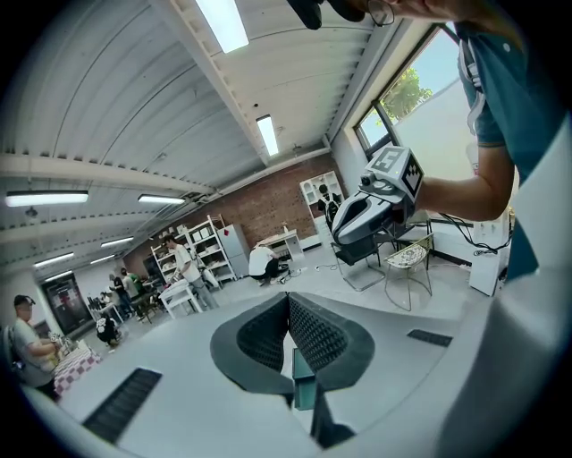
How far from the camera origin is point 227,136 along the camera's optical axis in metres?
2.120

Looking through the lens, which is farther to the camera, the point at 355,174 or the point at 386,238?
the point at 355,174

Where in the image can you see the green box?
(303,386)

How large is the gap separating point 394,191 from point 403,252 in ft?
5.252

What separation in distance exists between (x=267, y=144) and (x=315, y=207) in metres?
2.383

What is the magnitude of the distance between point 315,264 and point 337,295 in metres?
1.339

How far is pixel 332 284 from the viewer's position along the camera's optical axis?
6.897 feet

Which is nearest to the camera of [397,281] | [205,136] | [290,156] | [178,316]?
[397,281]

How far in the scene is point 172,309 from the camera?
2813mm

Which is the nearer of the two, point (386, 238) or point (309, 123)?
point (386, 238)

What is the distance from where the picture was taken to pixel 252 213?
4332mm

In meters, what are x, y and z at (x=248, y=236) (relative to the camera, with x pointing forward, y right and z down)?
(4.433, -1.239, 0.327)

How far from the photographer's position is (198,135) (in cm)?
175.4

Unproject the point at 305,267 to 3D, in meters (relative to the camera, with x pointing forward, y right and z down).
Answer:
(3.178, 0.495, 0.977)

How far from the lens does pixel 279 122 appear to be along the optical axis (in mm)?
2329

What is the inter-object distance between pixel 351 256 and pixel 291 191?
9.877ft

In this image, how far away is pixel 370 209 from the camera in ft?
0.660

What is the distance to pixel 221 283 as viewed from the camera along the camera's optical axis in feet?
12.549
